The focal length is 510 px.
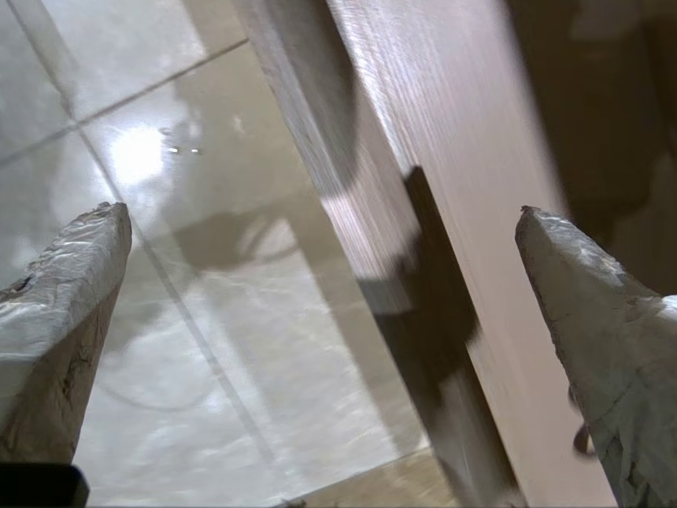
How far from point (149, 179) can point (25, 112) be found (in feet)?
0.474

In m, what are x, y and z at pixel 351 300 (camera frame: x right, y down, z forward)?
(0.014, 0.055, 0.606)

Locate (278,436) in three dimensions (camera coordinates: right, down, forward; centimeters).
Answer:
(-7.8, 23.6, 65.4)

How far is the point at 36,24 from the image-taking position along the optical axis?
480mm

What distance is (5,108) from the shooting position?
501 millimetres

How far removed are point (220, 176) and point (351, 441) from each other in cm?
37.6

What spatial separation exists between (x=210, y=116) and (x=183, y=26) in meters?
0.090

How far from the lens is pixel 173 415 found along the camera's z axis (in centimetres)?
63.4

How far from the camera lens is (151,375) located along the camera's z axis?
614 mm

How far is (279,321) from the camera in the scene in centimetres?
60.5

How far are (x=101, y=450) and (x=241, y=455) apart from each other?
184 mm

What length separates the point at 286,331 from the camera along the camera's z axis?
0.609m

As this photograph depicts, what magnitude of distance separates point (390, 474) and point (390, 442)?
0.050 meters

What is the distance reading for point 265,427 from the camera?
64.8 cm

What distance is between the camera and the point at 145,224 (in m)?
0.556

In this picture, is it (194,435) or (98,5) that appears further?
(194,435)

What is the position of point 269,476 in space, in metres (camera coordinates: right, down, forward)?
(-0.092, 0.295, 0.672)

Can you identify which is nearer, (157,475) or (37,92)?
(37,92)

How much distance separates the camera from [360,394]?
64.4 cm

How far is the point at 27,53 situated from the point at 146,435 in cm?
46.9

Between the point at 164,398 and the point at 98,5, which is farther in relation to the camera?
the point at 164,398
